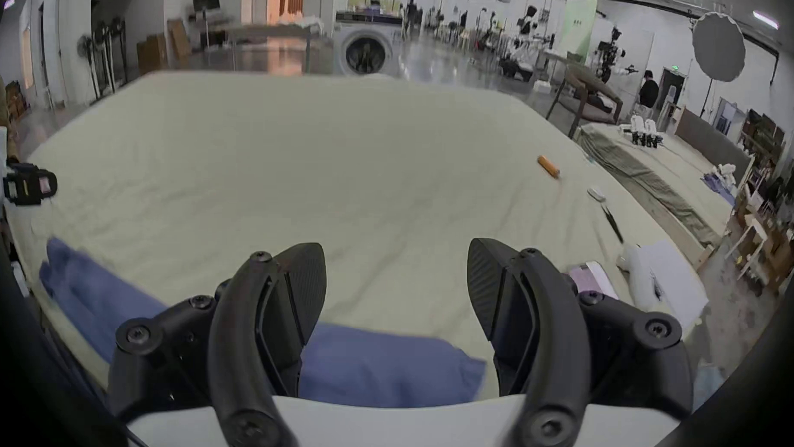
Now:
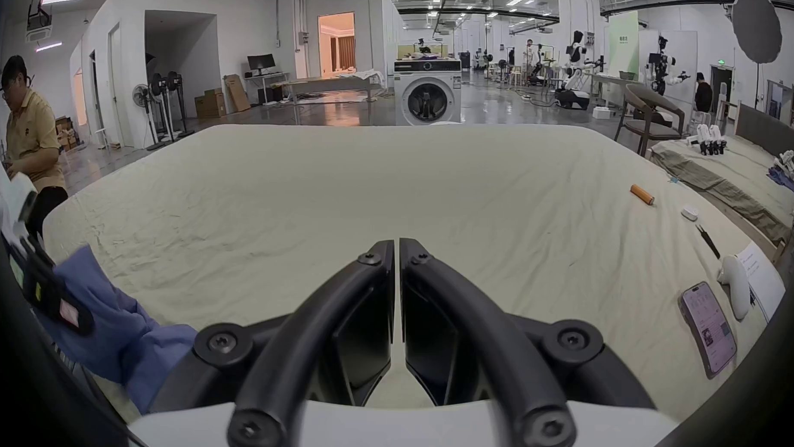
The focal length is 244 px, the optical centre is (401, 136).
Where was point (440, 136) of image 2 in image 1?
[368, 89]
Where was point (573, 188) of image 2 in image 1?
[475, 151]
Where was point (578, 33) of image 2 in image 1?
[532, 8]
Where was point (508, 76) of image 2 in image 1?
[457, 39]
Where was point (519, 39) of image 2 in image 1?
[474, 4]
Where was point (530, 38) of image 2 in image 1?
[486, 6]
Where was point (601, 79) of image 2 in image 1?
[548, 56]
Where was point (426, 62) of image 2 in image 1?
[368, 15]
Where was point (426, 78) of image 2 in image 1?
[366, 30]
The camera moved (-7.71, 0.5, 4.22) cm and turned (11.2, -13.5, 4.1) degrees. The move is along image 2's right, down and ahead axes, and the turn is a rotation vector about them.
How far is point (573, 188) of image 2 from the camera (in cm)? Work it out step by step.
Match in image 1: (475, 151)
Lens distortion: too large to triangulate
Estimated depth: about 46.0 cm
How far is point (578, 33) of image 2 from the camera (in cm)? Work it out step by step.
Match in image 1: (532, 8)
Lens distortion: too large to triangulate
Estimated depth: about 362.4 cm
